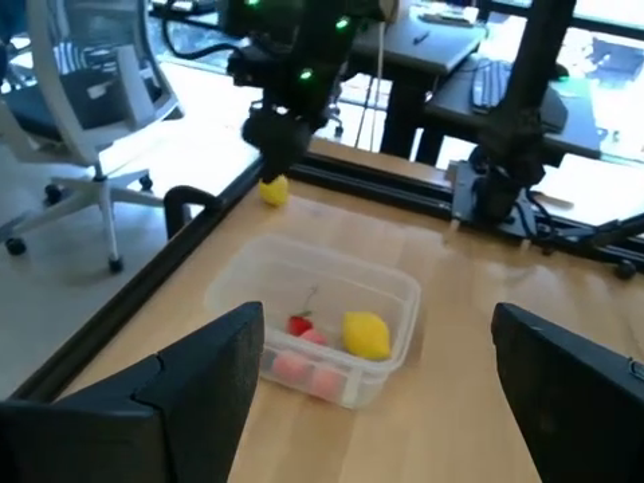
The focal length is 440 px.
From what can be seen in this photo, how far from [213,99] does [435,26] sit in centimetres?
222.7

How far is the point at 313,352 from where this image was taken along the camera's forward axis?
341 mm

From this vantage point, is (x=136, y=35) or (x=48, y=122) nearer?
(x=48, y=122)

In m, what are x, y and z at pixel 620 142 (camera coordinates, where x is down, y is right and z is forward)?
(-0.735, 2.225, 3.129)

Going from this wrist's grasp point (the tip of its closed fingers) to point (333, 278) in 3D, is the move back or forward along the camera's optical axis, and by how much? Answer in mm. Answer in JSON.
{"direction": "forward", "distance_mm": 330}

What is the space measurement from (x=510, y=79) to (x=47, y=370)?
591 millimetres

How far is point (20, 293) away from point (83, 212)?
0.49m

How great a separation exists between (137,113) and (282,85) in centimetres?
123.3

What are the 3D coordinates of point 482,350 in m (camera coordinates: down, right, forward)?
(0.118, 0.173, 0.460)

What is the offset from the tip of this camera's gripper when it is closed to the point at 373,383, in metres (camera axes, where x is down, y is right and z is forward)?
(0.094, 0.027, 0.239)

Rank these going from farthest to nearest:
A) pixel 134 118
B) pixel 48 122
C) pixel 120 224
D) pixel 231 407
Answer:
pixel 120 224 → pixel 134 118 → pixel 48 122 → pixel 231 407

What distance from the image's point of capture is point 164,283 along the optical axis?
483 mm

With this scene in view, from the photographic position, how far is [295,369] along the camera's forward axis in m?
0.37

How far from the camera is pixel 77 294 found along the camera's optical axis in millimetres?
1539

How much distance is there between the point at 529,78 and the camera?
52.1 centimetres

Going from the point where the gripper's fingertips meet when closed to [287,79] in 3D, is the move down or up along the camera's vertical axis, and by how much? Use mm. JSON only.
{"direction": "up", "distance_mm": 180}

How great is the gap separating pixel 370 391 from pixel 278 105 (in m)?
0.28

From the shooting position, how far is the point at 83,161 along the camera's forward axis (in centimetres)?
139.7

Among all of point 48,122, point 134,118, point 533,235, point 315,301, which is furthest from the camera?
point 134,118

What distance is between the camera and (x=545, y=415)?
0.266ft

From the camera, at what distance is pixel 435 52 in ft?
2.95

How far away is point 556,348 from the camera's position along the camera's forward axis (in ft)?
0.25

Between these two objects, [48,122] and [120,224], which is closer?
[48,122]

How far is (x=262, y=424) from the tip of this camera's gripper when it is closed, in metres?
0.30

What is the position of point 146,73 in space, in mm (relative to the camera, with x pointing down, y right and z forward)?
(-592, -614, 1552)

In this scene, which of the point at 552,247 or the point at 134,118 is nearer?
the point at 552,247

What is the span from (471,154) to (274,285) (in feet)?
1.71
